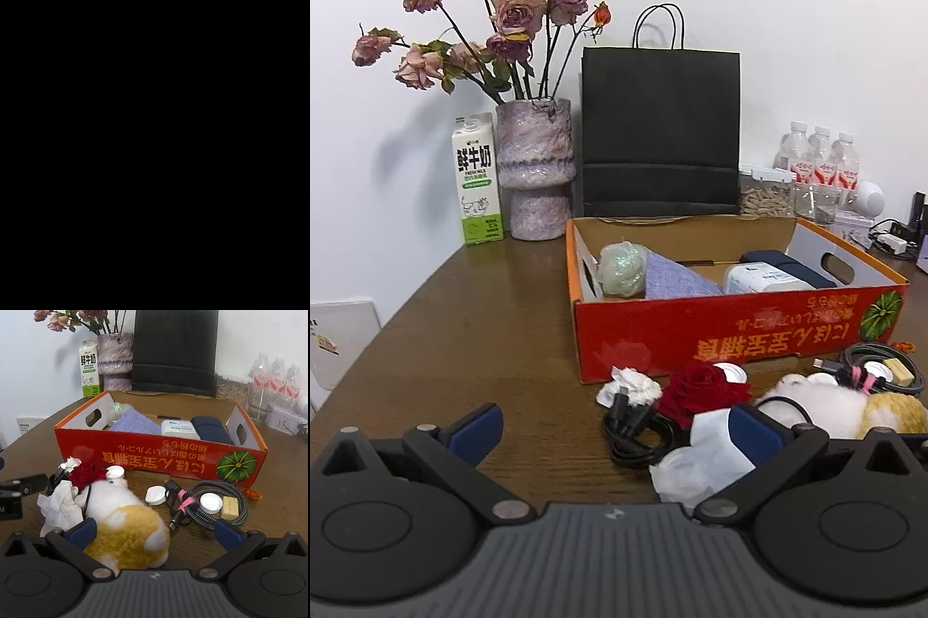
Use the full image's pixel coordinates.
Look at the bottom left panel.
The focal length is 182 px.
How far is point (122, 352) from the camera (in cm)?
48.0
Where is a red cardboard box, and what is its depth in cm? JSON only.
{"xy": [156, 457], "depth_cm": 25.7}
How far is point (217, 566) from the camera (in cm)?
6.0
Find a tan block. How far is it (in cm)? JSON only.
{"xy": [229, 508], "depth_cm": 21.7}
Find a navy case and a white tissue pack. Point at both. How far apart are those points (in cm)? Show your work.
Navy case: pixel (212, 430), depth ≈ 33.6 cm
White tissue pack: pixel (179, 428), depth ≈ 30.5 cm
Gap across the image ≈ 7.0 cm
Depth gap = 33.6 − 30.5 = 3.1 cm
Straight-line distance = √(gap across the image² + depth gap²) = √(7.0² + 3.1²) = 7.7 cm
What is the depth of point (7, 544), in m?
0.061
